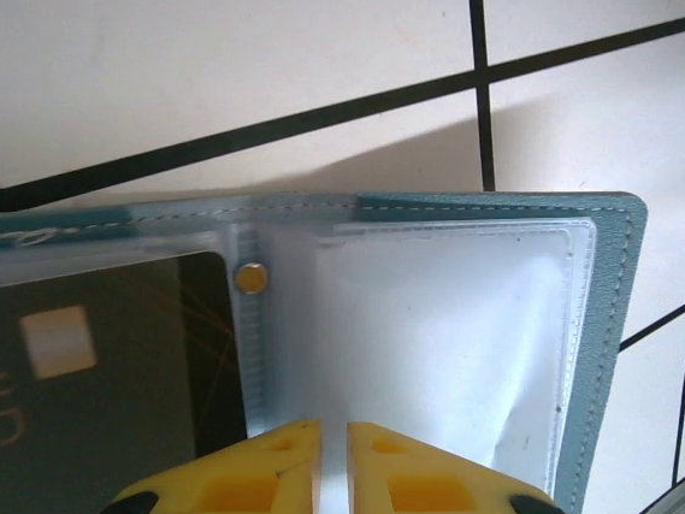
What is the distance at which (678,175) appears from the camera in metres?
0.158

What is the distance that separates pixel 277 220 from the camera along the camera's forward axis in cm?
9.1

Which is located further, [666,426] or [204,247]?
[666,426]

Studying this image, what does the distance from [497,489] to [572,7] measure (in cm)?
11.2

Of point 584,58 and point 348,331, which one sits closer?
point 348,331

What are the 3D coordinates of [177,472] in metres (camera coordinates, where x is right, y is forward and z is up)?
(-0.024, 0.068, -0.032)

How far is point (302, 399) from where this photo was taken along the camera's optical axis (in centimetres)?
9.7

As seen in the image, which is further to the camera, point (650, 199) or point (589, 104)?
point (650, 199)

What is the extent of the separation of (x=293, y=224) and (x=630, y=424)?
17.2cm

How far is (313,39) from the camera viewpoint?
0.293 feet

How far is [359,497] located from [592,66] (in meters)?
0.121

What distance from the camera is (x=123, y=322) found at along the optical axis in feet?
0.251

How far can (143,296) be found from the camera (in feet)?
0.253

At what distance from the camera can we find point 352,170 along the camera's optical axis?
0.329ft

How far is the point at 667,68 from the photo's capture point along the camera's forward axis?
0.141 m

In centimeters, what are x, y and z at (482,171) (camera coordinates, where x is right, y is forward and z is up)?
(3.4, 11.7, 2.1)

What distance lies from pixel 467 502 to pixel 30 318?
69mm

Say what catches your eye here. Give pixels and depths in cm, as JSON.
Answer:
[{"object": "dark credit card", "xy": [89, 376], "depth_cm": 7.6}]
